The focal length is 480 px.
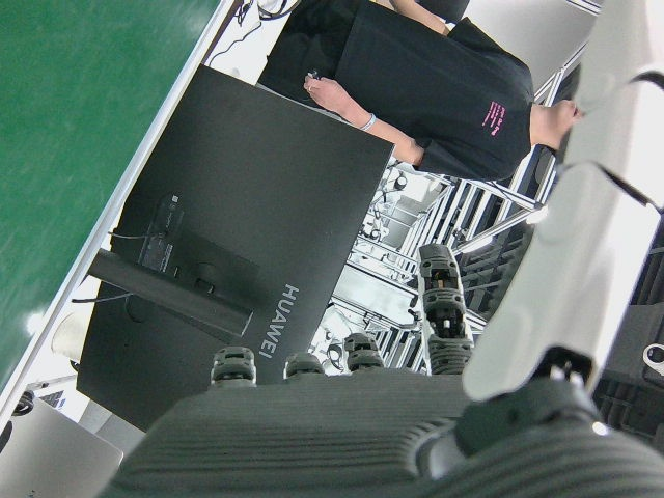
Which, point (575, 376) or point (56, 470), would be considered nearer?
point (575, 376)

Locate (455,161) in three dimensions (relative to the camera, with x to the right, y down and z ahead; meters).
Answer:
(0.366, -0.273, 1.438)

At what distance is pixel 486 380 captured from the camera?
0.08 metres

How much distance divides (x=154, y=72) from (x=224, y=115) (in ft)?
1.26

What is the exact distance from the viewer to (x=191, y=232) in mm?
653

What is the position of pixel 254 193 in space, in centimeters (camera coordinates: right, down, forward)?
(-10.2, -7.7, 62.4)

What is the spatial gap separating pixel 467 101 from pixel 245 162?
974 mm

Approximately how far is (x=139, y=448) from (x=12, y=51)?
0.14 metres

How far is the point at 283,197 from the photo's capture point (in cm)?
61.6

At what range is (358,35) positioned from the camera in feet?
4.49

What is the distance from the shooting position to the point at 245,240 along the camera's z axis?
63.7 cm

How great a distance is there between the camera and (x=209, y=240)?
0.65 metres

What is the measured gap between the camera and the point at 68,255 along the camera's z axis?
0.25m

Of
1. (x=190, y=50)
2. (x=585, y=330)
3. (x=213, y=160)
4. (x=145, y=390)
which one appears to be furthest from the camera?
(x=145, y=390)

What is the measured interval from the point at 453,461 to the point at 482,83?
147.0 centimetres

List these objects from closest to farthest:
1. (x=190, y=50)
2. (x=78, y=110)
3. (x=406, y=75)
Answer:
(x=78, y=110) < (x=190, y=50) < (x=406, y=75)

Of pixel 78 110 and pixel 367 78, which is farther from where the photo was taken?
pixel 367 78

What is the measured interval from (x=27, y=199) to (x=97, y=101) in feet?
0.17

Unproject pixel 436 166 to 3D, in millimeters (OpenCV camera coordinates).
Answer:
(308, -258, 1443)

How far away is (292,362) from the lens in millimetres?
214

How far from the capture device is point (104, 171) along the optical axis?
0.809 feet

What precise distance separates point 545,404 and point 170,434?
2.40 inches

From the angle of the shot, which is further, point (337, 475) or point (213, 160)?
point (213, 160)
